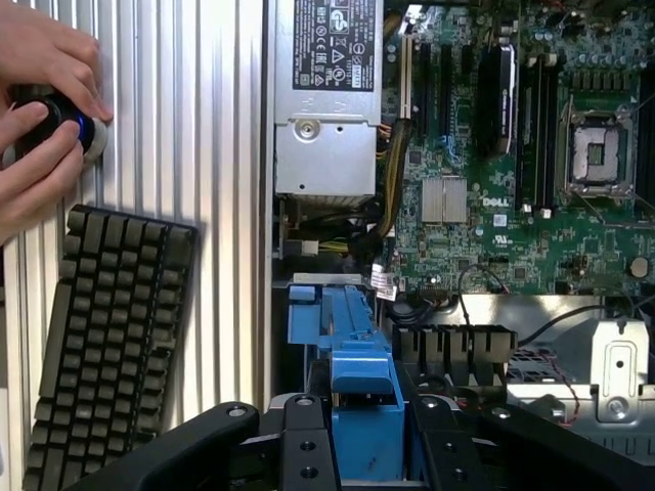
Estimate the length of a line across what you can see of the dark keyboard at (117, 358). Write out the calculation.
Real size ~ 12.0 cm
Edges: (47, 347), (169, 367)
Size in the image = sqrt((169 - 47)**2 + (367 - 347)**2) = 124 px
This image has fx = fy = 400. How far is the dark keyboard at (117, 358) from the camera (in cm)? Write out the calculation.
Distance from the camera = focal length * real size / size in the image = 400 * 12.0 / 124 = 38.7 cm
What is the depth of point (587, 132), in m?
0.401
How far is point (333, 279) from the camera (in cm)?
26.6
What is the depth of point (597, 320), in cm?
33.2
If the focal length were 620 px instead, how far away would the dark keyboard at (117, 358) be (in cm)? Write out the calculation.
Distance from the camera = focal length * real size / size in the image = 620 * 12.0 / 124 = 60.0 cm
